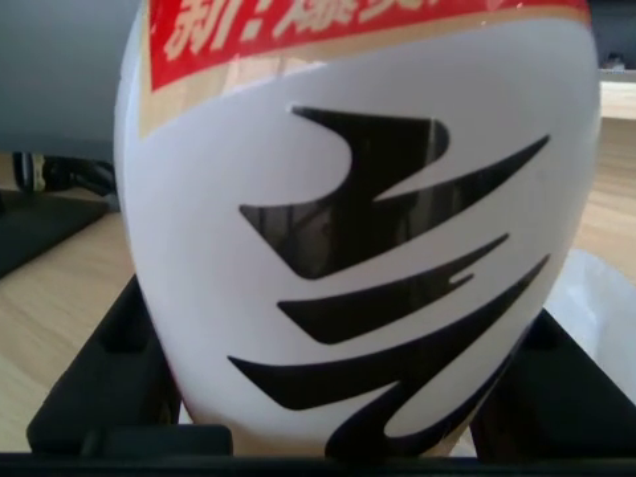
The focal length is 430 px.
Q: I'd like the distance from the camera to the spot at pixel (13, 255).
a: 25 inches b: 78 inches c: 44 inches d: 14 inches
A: d: 14 inches
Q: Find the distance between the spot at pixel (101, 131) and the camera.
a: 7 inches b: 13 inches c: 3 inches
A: b: 13 inches
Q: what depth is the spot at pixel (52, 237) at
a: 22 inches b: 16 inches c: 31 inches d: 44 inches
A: b: 16 inches
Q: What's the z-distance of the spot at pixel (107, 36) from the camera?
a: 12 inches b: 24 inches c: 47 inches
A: a: 12 inches
